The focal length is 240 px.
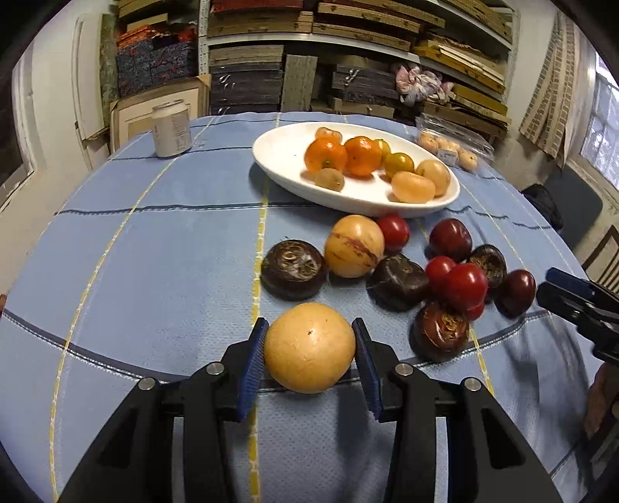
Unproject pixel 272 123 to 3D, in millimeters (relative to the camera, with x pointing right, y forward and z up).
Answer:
(-78, 427, 288)

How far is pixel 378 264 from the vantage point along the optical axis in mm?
158

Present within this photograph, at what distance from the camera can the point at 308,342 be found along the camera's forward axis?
0.310 feet

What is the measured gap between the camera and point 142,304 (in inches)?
5.50

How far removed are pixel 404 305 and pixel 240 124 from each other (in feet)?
1.552

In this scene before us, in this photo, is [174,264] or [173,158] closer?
[174,264]

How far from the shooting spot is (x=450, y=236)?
0.172 metres

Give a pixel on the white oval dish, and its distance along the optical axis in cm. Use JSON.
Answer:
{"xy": [279, 154], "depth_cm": 28.1}

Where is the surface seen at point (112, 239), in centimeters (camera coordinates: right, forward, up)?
(-20.1, 17.8, 2.4)

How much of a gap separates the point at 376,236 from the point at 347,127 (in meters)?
0.289

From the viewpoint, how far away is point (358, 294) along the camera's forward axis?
0.165 metres

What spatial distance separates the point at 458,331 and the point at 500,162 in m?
1.838

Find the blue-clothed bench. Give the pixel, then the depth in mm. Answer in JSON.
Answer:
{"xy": [154, 247], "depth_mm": 177}

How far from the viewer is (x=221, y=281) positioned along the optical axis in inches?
6.36

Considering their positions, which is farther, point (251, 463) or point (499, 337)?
point (499, 337)

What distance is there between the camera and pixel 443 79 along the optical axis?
3.120ft

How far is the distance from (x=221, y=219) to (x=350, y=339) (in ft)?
0.534

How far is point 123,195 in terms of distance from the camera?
0.748 ft

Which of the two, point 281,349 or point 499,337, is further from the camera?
point 499,337

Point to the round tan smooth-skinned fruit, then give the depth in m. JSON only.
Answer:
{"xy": [309, 347], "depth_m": 0.093}
